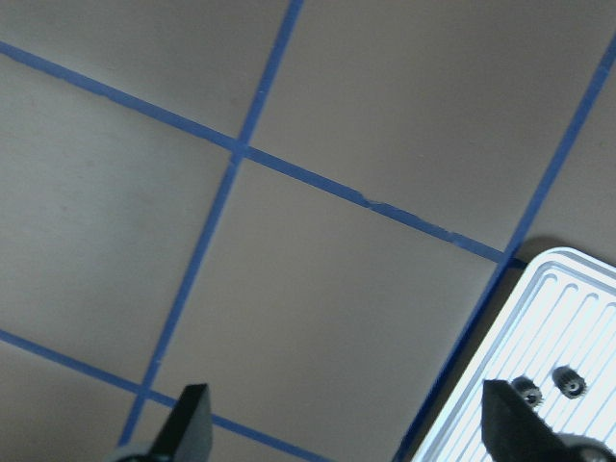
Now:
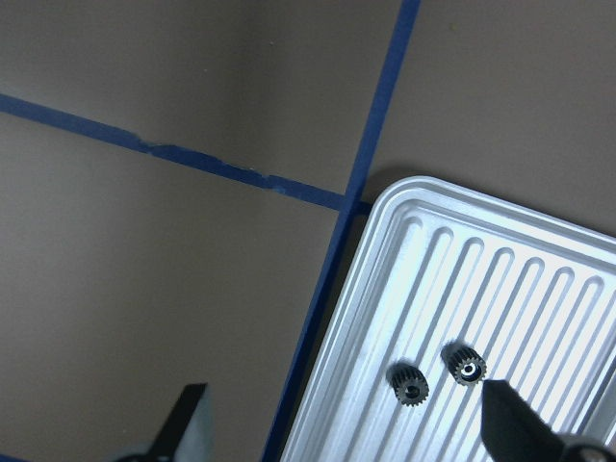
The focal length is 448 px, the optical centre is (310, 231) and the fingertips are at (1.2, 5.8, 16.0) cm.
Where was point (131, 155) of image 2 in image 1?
[355, 208]
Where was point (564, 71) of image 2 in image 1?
out of view
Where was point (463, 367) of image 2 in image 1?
[570, 384]
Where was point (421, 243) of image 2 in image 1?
[554, 292]
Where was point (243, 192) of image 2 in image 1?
[430, 242]
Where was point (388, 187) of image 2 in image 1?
[541, 252]
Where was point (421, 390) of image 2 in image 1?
[537, 398]
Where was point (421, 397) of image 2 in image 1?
[536, 403]
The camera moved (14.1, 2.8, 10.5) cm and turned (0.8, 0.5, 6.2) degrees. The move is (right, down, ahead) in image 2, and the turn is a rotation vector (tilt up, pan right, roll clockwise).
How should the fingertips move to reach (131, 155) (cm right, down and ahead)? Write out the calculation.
Match in image 1: (355, 208)
Lens distortion: small
With the camera's turn undone = (355, 208) rotated by (-0.8, -0.5, -6.2) degrees = (349, 210)
Disparity in x = 349 − 131 = 218 px
Pixels from centre = 349 − 310 = 39 px
Depth = (focal length × move right − pixels from centre × move ahead) / disparity = (448 × 14.1 − 39 × 10.5) / 218 = (6316.8 − 409.5) / 218 = 5907.3 / 218 = 27.1 cm
Right of the camera = (x − centre x) × depth / focal length = (131 − 310) × 27.1 / 448 = -10.8 cm
Down from the camera = (y − centre y) × depth / focal length = (155 − 231) × 27.1 / 448 = -4.6 cm
From the fingertips = (right, down, depth) − fingertips = (-10.8, -4.6, 27.1) − (1.2, 5.8, 16.0) = (-12.0, -10.4, 11.1) cm
Is that point where the fingertips would close? no
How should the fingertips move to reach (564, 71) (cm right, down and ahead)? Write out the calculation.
Match in image 1: out of view, so can't triangulate
Depth ≈ 25.9 cm
Right of the camera = (x − centre x) × depth / focal length = (564 − 310) × 25.9 / 448 = 14.7 cm
Down from the camera = (y − centre y) × depth / focal length = (71 − 231) × 25.9 / 448 = -9.2 cm
From the fingertips = (right, down, depth) − fingertips = (14.7, -9.2, 25.9) − (1.2, 5.8, 16.0) = (13.5, -15.0, 9.9) cm
Is that point where the fingertips would close? no
